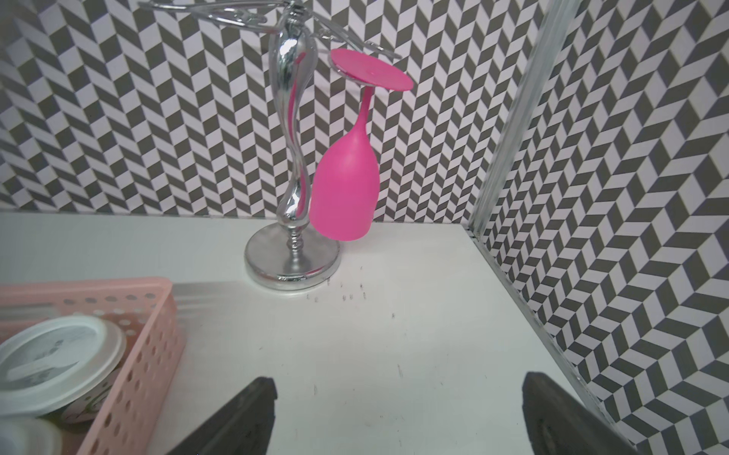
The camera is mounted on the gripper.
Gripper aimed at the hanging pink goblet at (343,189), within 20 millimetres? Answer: no
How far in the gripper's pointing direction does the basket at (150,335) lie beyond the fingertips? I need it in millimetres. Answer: about 92 millimetres
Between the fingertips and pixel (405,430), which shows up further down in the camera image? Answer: pixel (405,430)
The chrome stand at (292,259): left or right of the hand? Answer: left
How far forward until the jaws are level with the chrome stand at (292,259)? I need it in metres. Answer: about 0.277 metres
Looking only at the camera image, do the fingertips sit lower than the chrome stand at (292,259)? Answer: yes
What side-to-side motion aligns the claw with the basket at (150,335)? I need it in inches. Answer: 7.8 inches left
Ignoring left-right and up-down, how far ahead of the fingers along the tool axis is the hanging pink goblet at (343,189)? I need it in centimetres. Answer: about 20.7 centimetres
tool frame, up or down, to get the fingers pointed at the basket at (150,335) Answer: down
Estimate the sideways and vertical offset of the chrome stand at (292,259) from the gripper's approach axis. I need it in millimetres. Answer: 145 millimetres left and 118 millimetres down
